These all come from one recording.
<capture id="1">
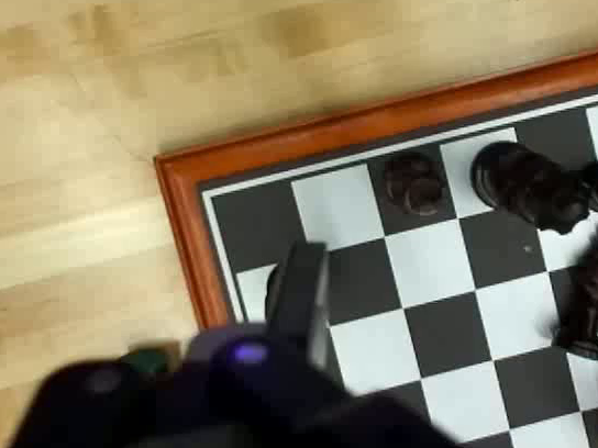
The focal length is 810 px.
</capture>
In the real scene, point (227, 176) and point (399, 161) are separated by 0.090 m, point to point.
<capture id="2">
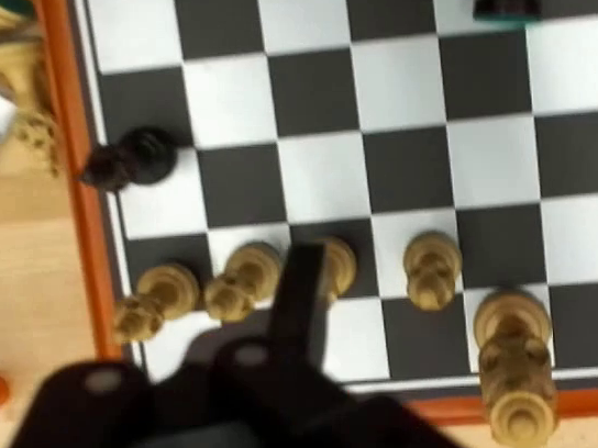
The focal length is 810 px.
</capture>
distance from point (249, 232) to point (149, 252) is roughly 0.051 m
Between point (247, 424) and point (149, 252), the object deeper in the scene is point (149, 252).
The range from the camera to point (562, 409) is 0.388 m.
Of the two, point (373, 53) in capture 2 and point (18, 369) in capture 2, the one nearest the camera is point (373, 53) in capture 2.
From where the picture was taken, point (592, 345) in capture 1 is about 0.399 m away.
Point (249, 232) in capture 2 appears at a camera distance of 0.397 m.
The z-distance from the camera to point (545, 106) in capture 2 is 0.356 m.
